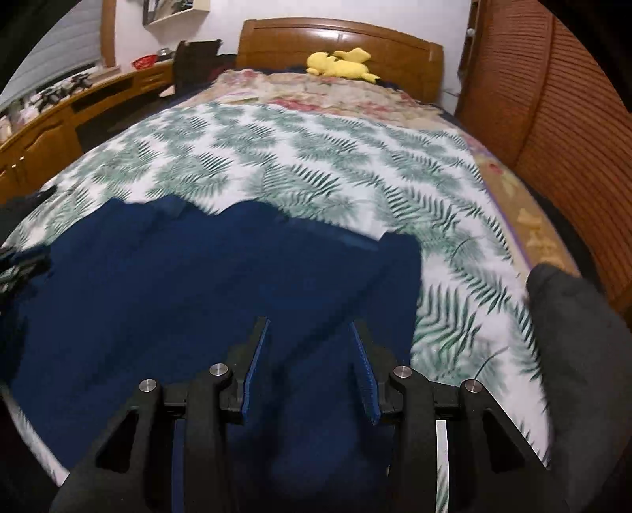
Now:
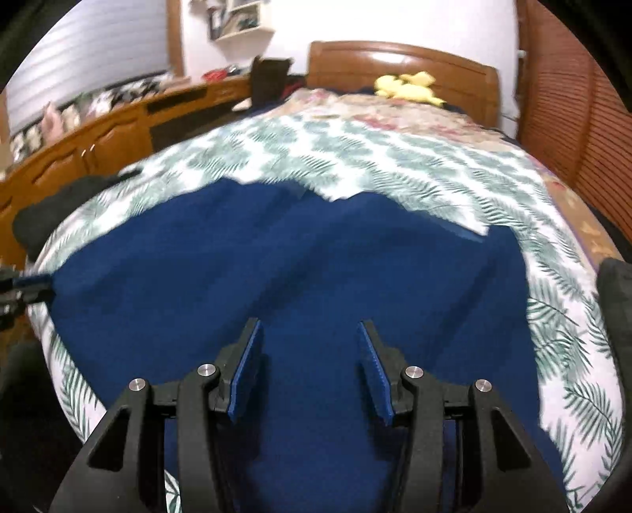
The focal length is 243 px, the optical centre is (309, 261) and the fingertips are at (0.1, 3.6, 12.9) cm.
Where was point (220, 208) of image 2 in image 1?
[100, 237]
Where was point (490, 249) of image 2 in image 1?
[384, 258]
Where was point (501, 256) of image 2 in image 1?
[393, 265]
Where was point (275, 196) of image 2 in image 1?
[152, 218]
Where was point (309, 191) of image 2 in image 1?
[190, 205]
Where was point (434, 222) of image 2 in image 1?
[312, 230]
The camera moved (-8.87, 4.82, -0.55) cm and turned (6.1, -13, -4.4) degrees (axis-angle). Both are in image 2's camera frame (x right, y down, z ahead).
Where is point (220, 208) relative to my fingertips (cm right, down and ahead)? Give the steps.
Same point in image 1: (100, 237)
Lens distortion: too large to triangulate
Estimated depth ~ 28.8 cm
Right of the camera ~ -11.2 cm
Down from the camera ~ -6.8 cm
From the fingertips = (right, down, depth) - fingertips = (-11.2, -6.8, 28.8) - (0.1, 3.6, 12.9) = (-11.3, -10.4, 15.9) cm
If I closed now, would that point be between the fingertips? no
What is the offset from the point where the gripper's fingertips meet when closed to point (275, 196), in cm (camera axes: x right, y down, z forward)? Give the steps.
Same point in image 1: (152, 218)
Lens distortion: too large to triangulate
Estimated depth ~ 31.1 cm
Right of the camera ~ -4.4 cm
Down from the camera ~ -8.7 cm
From the fingertips = (right, down, depth) - fingertips = (-4.4, -8.7, 31.1) - (0.1, 3.6, 12.9) = (-4.5, -12.3, 18.2) cm
If I closed now, would that point be between the fingertips? no
